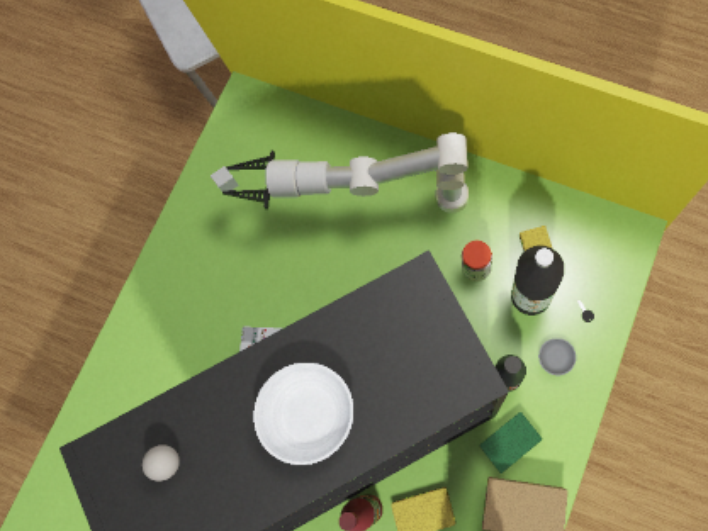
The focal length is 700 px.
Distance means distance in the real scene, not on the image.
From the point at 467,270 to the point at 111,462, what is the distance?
796 millimetres

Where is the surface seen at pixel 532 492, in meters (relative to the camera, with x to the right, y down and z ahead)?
(0.334, 0.428, 1.274)

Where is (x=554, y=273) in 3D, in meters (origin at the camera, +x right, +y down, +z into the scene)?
(0.355, 0.016, 1.204)

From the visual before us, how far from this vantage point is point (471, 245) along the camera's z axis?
1399 millimetres

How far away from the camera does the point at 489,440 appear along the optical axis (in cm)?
137.0

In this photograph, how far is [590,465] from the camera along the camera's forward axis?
85.16 inches

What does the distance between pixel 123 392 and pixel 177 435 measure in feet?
2.544

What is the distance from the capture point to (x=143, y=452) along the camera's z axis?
2.777ft

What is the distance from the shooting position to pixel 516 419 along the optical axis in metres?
1.370

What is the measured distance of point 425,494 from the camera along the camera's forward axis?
4.503 feet

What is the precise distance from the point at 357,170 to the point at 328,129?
1.028 ft

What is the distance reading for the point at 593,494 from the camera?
2.140 meters

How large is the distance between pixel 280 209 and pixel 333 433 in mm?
877

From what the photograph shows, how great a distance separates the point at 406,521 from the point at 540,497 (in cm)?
27.1

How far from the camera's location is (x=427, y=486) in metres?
1.403

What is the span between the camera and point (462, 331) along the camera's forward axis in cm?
81.6

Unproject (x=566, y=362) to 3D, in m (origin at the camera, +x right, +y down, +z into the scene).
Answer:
(0.442, 0.203, 1.410)
